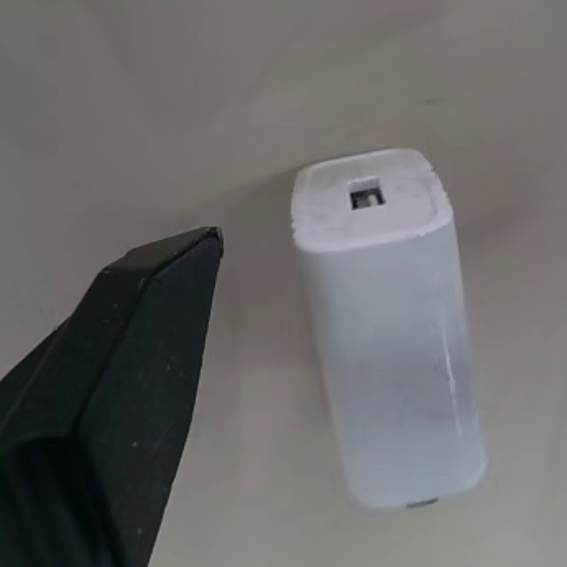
(1) For the small white rectangular plastic charger, is its width over 2 inches?
Solution: No
(2) What is the depth value of the small white rectangular plastic charger? Use a full sentence.
Solution: The distance from the camera to the small white rectangular plastic charger is 3.6 inches.
(3) So how long's the small white rectangular plastic charger? Use a full sentence.
Solution: Based on the photo, the length of the small white rectangular plastic charger is estimated at 2.2 inches.
